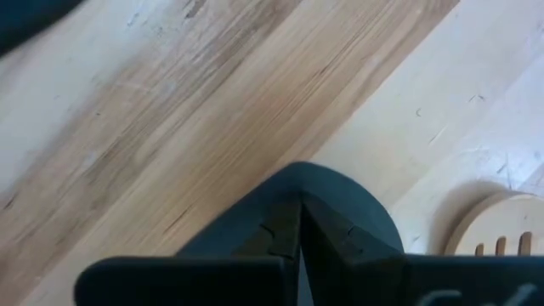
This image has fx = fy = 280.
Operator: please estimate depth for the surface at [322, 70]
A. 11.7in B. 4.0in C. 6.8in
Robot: B
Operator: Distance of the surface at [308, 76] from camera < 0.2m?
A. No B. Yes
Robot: B
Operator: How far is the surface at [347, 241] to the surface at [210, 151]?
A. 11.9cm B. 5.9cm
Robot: B
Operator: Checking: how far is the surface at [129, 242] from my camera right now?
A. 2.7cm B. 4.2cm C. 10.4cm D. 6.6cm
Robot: C
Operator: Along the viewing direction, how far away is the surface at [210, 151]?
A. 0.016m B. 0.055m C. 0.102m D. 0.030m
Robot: C
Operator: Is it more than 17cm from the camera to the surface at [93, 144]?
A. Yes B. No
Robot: B
